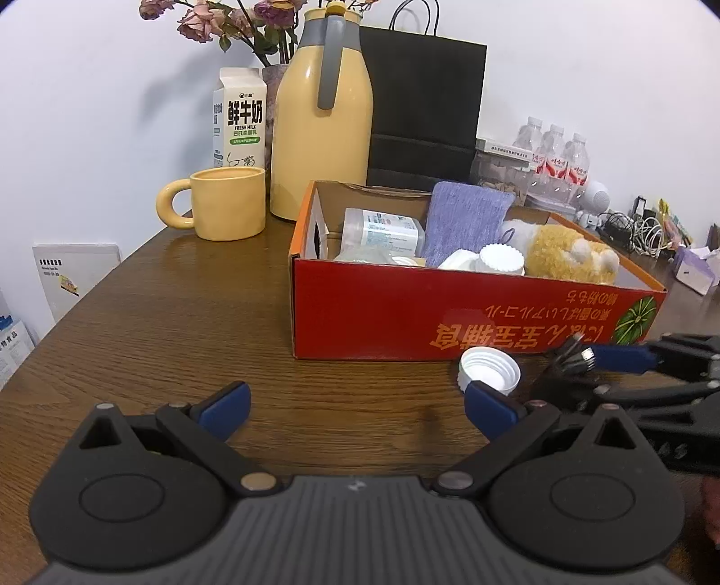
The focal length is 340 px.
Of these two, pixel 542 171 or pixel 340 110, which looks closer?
pixel 340 110

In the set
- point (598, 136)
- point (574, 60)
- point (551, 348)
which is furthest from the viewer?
point (598, 136)

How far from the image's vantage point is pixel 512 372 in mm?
192

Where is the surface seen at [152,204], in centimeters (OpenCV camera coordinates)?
(-49.0, -23.1, 67.3)

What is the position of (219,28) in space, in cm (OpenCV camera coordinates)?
(-20.6, -40.6, 34.6)

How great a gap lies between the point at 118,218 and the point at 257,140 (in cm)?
49.9

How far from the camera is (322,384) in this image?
0.647ft

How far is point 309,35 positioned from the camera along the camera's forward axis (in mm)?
337

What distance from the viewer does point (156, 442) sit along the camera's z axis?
0.080 metres

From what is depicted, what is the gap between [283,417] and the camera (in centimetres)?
17.2

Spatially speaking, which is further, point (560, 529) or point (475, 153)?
point (475, 153)

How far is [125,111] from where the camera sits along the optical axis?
1.805ft

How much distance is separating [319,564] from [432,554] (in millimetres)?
17

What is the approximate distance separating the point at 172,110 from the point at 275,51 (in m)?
0.298

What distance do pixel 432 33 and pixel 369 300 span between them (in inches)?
25.01

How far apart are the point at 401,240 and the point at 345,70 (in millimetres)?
244

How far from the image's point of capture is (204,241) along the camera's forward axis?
37.1 cm

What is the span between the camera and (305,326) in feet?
0.645

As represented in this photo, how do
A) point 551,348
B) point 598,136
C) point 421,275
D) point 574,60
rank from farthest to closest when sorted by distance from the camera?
1. point 598,136
2. point 574,60
3. point 551,348
4. point 421,275

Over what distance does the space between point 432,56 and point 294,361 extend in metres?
0.534

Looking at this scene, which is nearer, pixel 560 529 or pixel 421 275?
pixel 560 529

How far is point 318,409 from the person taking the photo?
180 mm

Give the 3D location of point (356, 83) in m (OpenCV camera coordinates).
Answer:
(-0.002, -0.280, 0.370)
